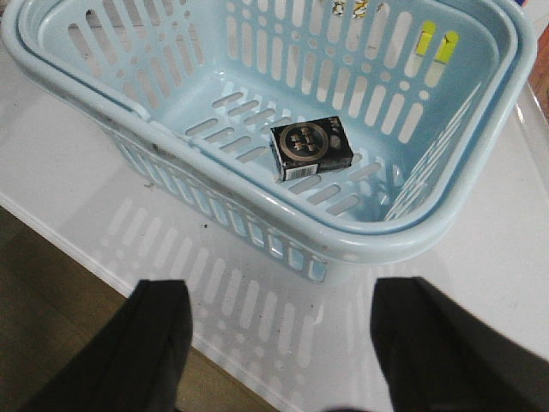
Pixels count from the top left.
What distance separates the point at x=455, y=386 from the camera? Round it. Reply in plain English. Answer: The range from the camera to the point at x=455, y=386 is 3 inches.
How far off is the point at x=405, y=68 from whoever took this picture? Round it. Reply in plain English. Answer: The camera sees the point at x=405, y=68 at a depth of 14 inches.
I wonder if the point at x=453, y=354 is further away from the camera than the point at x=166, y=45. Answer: No.
